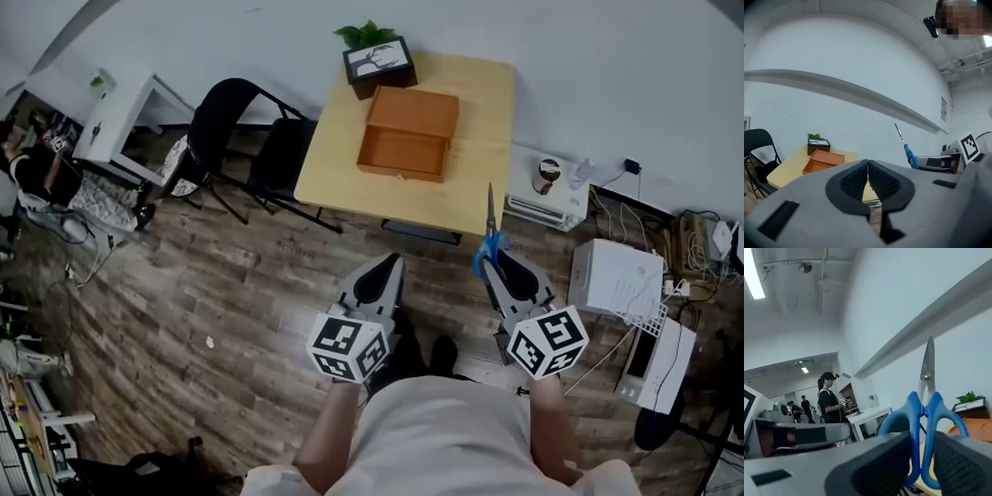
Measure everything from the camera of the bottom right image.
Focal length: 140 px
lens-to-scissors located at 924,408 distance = 11cm.
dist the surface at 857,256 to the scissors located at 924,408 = 247cm.
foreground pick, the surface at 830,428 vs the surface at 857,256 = The surface at 830,428.
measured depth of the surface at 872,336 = 173cm.
